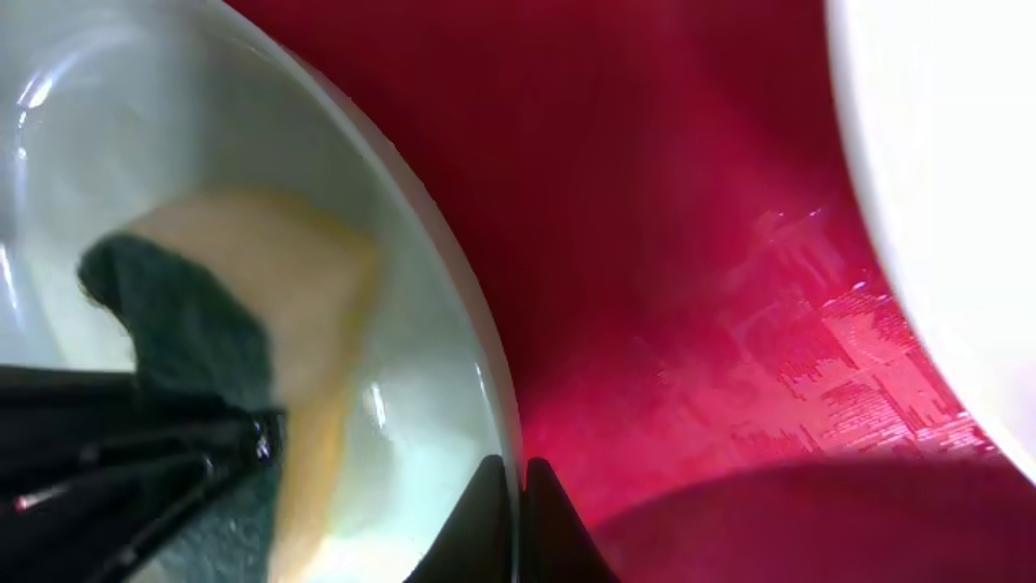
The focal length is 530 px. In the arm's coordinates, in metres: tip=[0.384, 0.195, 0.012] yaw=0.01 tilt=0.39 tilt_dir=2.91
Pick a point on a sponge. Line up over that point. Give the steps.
Sponge: at (232, 277)
Where the gripper would land: (544, 429)
Offset right in the picture ≈ -0.046 m
Offset up in the picture ≈ 0.037 m
Picture right, in the arm's axes = (cos(yaw), sin(yaw)) = (cos(0.01), sin(0.01)) = (1.000, 0.010)
Picture up, in the arm's axes = (-sin(yaw), cos(yaw)) = (-0.010, 1.000)
Move = offset right × picture right + offset up × picture up = -0.046 × (1.000, 0.010) + 0.037 × (-0.010, 1.000) = (-0.046, 0.037) m
Goal = tip + move = (0.384, 0.195) + (-0.046, 0.037) = (0.338, 0.232) m
Length of the move = √((-0.046)² + 0.037²) = 0.059 m
Lined up before moving (within 0.02 m)? 0.059 ≥ 0.02, so no
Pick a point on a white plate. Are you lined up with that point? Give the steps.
White plate: at (159, 104)
Where the gripper would land: (544, 429)
Offset right in the picture ≈ -0.096 m
Offset up in the picture ≈ 0.065 m
Picture right, in the arm's axes = (cos(yaw), sin(yaw)) = (cos(0.01), sin(0.01)) = (1.000, 0.010)
Picture up, in the arm's axes = (-sin(yaw), cos(yaw)) = (-0.010, 1.000)
Move = offset right × picture right + offset up × picture up = -0.096 × (1.000, 0.010) + 0.065 × (-0.010, 1.000) = (-0.097, 0.064) m
Goal = tip + move = (0.384, 0.195) + (-0.097, 0.064) = (0.287, 0.259) m
Length of the move = √((-0.097)² + 0.064²) = 0.116 m
Lined up (within 0.02 m)? 0.116 ≥ 0.02, so no
